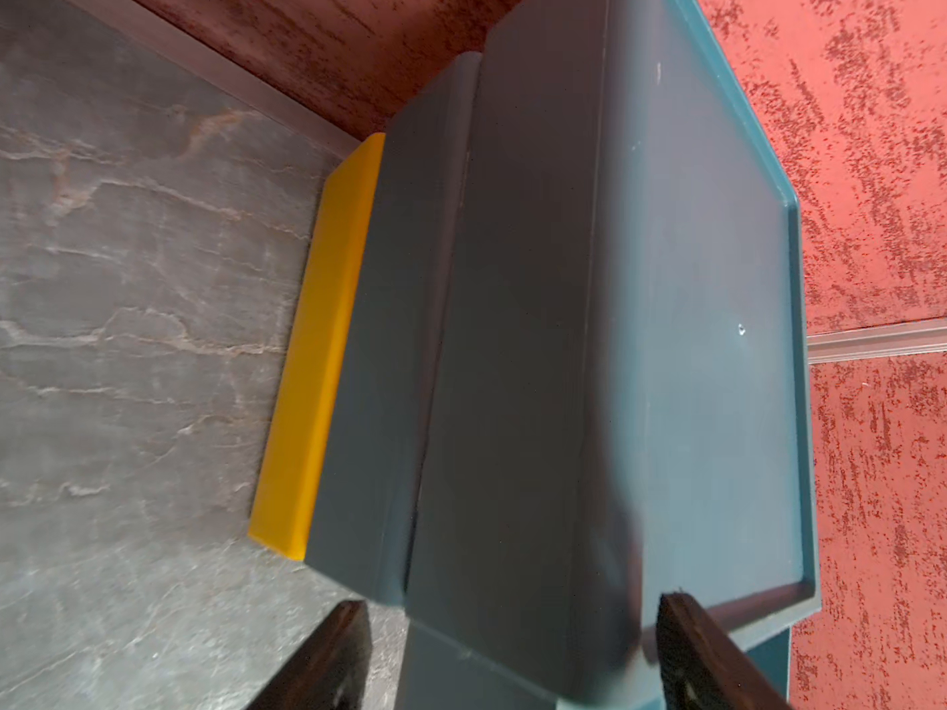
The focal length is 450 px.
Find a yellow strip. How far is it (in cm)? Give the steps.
Position in the image: (321, 325)
Edges: (275, 549), (354, 150)
Size in the image = sqrt((354 - 275)^2 + (549 - 150)^2) = 407 px
Actual size ≈ 19.6 cm
Depth = focal length * actual size / size in the image = 450 * 19.6 / 407 = 21.7 cm
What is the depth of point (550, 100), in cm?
14.2
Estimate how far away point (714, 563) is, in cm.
14.0
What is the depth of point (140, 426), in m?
0.215
